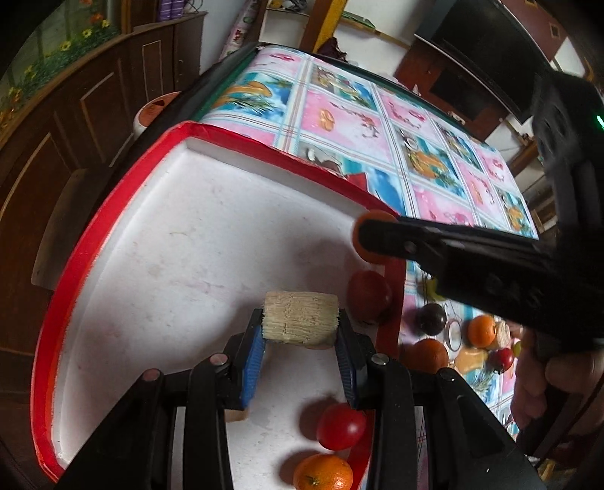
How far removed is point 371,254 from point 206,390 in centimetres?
11.2

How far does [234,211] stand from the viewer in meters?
0.162

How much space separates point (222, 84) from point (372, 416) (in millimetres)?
392

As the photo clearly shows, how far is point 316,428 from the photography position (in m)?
0.118

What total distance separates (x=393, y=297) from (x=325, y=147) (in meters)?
0.170

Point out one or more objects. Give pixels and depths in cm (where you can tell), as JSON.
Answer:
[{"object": "small orange", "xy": [323, 473]}, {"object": "red tomato", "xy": [340, 426], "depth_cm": 10.1}, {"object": "red-rimmed white tray", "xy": [94, 241]}]

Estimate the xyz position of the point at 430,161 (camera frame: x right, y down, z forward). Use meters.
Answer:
(0.202, -0.145, 0.299)

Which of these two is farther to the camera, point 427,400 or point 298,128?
point 298,128

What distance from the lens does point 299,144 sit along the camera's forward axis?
220 mm

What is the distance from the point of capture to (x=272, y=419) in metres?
0.114

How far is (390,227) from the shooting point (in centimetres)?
11.1

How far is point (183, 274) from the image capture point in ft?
0.436

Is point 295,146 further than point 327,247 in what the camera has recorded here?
Yes

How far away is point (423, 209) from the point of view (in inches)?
9.41

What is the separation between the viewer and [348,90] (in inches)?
13.08

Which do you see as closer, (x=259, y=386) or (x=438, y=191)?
(x=259, y=386)

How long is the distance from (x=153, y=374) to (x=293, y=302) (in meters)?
0.072

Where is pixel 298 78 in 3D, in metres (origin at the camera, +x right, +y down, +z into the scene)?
(-0.002, -0.279, 0.290)
